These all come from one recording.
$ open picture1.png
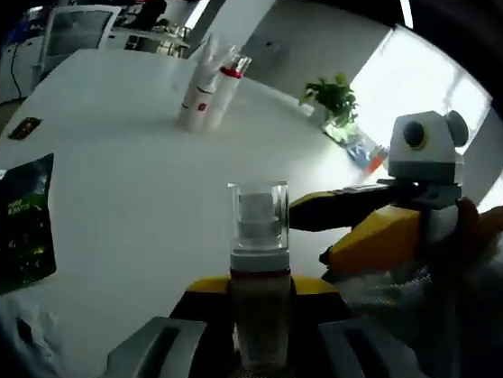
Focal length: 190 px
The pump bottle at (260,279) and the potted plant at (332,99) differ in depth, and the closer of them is the pump bottle.
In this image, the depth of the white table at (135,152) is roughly twenty-three centimetres.
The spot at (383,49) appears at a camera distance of one hundred fifty-eight centimetres.
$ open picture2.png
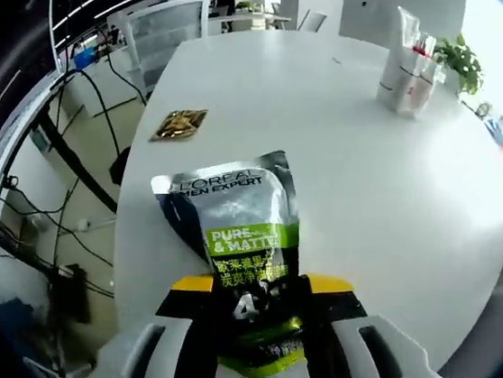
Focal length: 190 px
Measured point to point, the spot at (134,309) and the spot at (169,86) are thirty-six centimetres apart.
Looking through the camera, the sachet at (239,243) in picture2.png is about ten centimetres away.
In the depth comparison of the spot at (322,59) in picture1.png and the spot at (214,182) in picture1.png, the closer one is the spot at (214,182) in picture1.png.
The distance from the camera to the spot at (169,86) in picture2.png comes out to thirty-one centimetres.
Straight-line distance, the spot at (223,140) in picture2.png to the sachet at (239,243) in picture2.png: thirteen centimetres.
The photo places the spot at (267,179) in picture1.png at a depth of thirty-four centimetres.
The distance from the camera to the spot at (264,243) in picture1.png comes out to eight centimetres.
